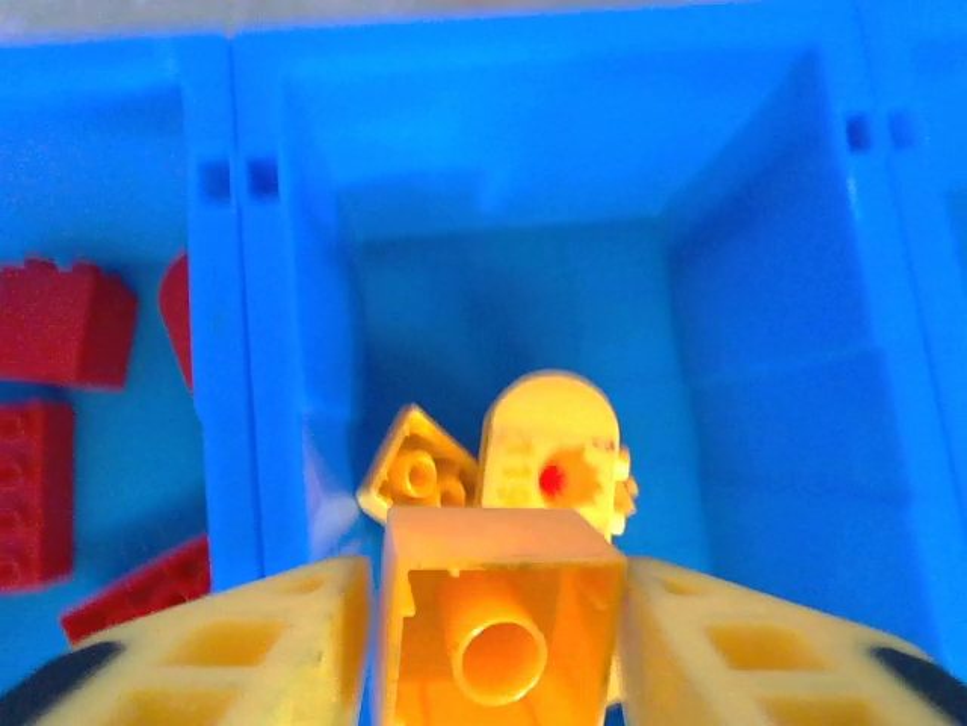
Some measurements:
- Can you tell me the distance from the gripper's fingers to the yellow brick at column 502, row 620, in millimetres? Tell me briefly.
- Looks like 17 mm.
